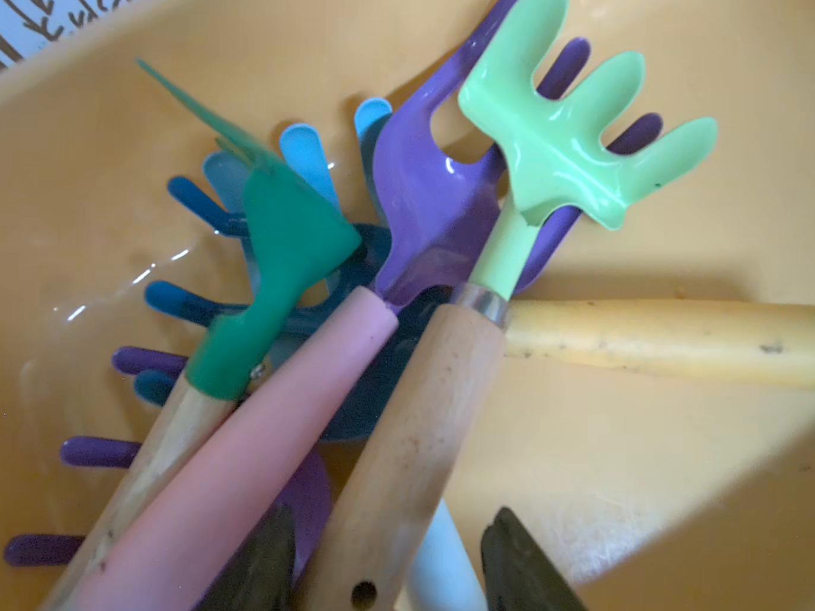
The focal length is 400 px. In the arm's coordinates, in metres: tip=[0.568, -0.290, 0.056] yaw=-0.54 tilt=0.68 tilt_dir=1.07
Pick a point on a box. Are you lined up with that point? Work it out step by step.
Box: at (734, 514)
Where the gripper would land if lowered vertically: (382, 529)
Gap right in the image ≈ 0.115 m
Gap up in the image ≈ -0.007 m, after correcting for the viewing angle (in raw pixels, the point is above the landing spot)
Image right, in the arm's axes = (cos(yaw), sin(yaw)) = (cos(-0.54), sin(-0.54)) = (0.858, -0.514)
Image up, in the arm's axes = (-sin(yaw), cos(yaw)) = (0.514, 0.858)
Move = gap right × image right + gap up × image up = 0.115 × (0.858, -0.514) + (-0.007) × (0.514, 0.858) = (0.095, -0.065) m
Goal = tip + move = (0.568, -0.290) + (0.095, -0.065) = (0.663, -0.355) m
Distance to move = √(0.095² + (-0.065)²) = 0.115 m
Lined up (within 0.02 m)? 0.115 ≥ 0.02, so no
